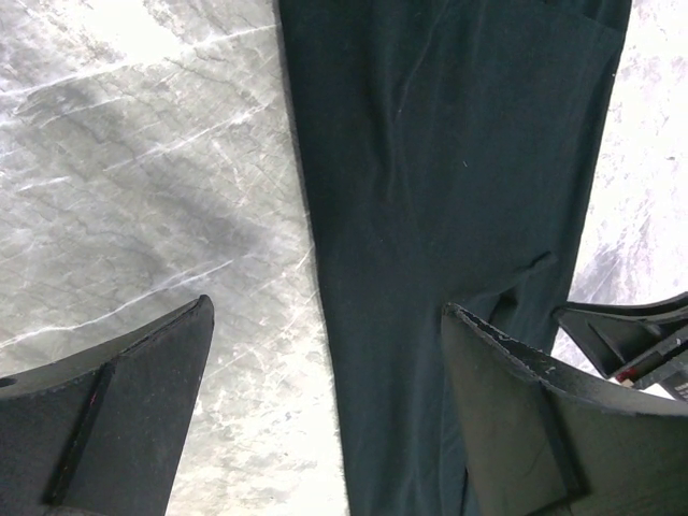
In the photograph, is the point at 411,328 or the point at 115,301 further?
the point at 411,328

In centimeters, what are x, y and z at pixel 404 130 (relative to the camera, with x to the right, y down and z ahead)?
(3.8, -8.0, 25.9)

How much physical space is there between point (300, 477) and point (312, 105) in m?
0.290

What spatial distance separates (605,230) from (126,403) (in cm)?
50.5

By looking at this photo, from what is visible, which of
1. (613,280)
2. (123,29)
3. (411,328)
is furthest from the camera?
(613,280)

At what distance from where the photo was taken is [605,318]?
40.9 centimetres

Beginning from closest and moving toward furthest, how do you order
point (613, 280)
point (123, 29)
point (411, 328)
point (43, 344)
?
point (123, 29) < point (43, 344) < point (411, 328) < point (613, 280)

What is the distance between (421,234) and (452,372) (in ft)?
0.577

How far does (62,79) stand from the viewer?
6.51 inches

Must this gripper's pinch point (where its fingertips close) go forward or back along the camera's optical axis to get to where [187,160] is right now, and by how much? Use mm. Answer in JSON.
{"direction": "forward", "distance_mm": 53}

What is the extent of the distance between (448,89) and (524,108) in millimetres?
79

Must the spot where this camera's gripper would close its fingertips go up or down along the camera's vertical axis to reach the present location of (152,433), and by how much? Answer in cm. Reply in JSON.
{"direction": "down", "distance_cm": 2.5}

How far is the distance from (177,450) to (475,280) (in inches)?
11.33

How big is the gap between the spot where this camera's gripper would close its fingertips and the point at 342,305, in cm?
14.3

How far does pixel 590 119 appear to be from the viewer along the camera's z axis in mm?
358

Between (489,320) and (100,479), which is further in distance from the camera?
(489,320)

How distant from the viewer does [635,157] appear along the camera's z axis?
0.432m

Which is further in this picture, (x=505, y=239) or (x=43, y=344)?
(x=505, y=239)

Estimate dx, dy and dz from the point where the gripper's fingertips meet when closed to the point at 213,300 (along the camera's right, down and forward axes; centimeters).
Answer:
(-6.7, 0.5, 9.0)

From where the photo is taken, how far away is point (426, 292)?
331 mm

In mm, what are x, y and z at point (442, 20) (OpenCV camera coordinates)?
(58, -139, 242)

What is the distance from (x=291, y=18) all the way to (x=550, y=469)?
20.7 centimetres

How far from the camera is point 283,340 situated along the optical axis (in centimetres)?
27.7

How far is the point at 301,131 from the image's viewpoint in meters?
0.225

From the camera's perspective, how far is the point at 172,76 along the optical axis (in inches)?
7.28

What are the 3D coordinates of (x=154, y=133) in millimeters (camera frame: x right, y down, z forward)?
(-86, -58, 190)

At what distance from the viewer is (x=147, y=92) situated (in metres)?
0.182
